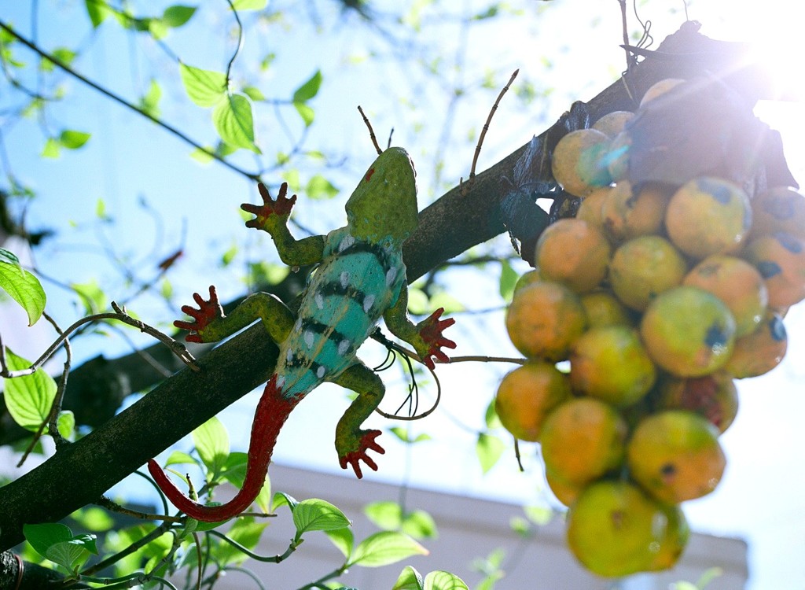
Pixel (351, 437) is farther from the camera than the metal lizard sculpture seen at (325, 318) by 0.115 metres.
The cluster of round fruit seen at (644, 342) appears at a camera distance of 0.597 metres.
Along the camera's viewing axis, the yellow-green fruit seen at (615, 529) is 0.549 metres out.
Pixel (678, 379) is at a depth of 0.598 metres.
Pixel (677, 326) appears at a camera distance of 0.577 metres.
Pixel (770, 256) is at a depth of 0.624 metres.
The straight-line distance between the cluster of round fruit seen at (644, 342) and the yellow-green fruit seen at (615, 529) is 0.110 metres.
